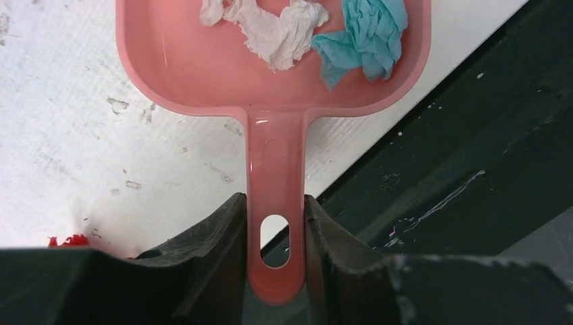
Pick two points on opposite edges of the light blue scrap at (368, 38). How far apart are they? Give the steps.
Actual size ≈ 4.0 cm
Opposite edges: (315, 50), (402, 31)
Size in the image = sqrt((402 - 315)^2 + (50 - 31)^2) = 89 px
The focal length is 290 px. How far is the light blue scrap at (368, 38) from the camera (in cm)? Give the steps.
Depth = focal length * actual size / size in the image = 290 * 4.0 / 89 = 13.0 cm
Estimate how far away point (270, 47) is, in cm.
15.5
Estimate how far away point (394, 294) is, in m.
0.031
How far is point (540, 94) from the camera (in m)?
0.180
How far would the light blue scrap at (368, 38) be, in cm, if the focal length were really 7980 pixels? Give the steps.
Depth = focal length * actual size / size in the image = 7980 * 4.0 / 89 = 358.7 cm
